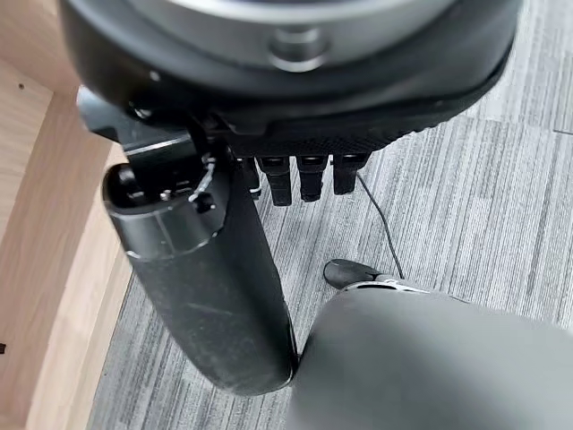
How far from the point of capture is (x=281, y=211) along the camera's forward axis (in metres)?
0.605

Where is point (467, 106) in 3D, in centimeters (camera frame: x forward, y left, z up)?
(6.1, -4.1, 2.7)

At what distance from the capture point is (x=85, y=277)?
0.591 meters

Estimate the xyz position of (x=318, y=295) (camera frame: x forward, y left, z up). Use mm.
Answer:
(570, -68, -149)

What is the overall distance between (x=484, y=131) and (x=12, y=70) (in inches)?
38.76

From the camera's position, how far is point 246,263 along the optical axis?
0.070m

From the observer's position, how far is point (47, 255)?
613 millimetres

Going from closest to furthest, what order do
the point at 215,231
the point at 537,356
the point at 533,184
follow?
the point at 215,231, the point at 537,356, the point at 533,184

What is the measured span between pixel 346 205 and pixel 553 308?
0.419 meters

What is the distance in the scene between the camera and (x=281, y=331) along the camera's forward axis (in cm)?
8.8

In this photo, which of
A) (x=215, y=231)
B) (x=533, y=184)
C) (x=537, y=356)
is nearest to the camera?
(x=215, y=231)

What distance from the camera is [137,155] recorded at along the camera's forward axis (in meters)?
0.060

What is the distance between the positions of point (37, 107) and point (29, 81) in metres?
0.057

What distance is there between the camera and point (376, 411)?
7.0cm

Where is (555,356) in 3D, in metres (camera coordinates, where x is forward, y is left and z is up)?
(0.090, -0.091, -0.044)

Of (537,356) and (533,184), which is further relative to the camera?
(533,184)

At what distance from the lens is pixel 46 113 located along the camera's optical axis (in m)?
0.652

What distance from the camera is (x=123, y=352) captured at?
24.55 inches

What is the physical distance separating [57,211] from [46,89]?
0.291 meters

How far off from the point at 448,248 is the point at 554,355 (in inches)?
19.82

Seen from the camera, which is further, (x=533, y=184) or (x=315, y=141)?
(x=533, y=184)

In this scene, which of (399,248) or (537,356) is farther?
(399,248)

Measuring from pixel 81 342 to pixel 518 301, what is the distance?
0.875m
